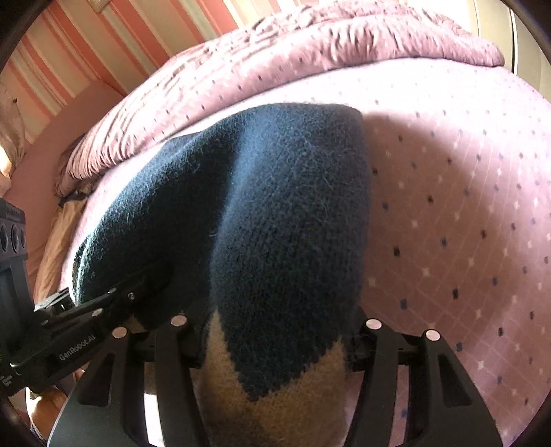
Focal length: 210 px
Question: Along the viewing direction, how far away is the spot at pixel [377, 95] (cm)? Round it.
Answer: 29 cm.

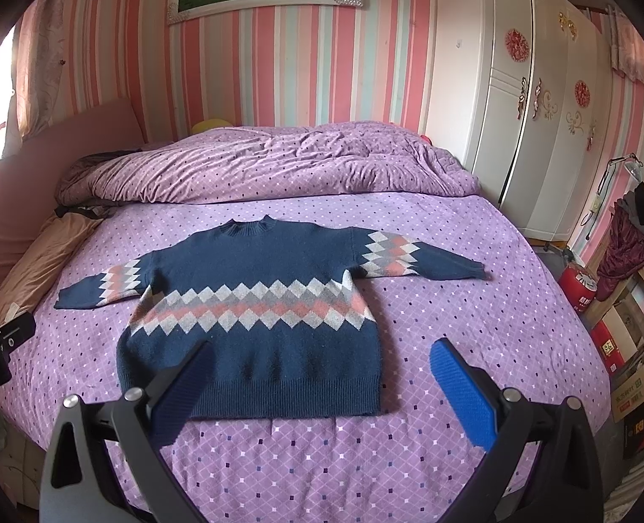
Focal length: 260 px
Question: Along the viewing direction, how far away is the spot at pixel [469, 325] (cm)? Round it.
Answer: 53 cm.

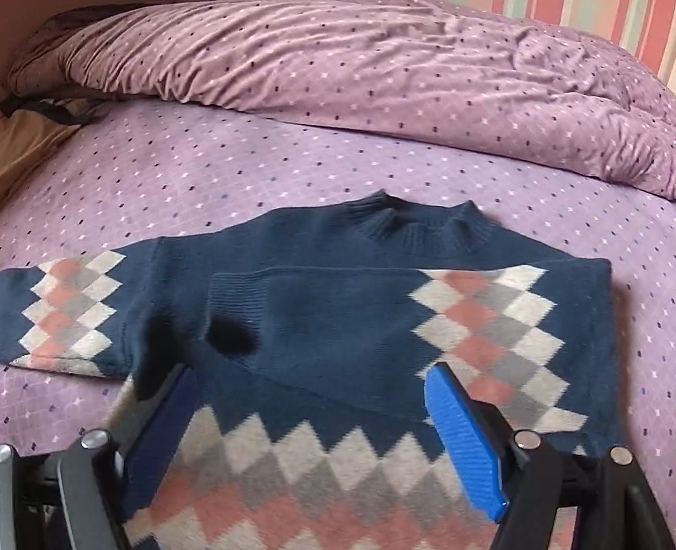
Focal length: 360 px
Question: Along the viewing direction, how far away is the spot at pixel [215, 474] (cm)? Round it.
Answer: 25 cm.

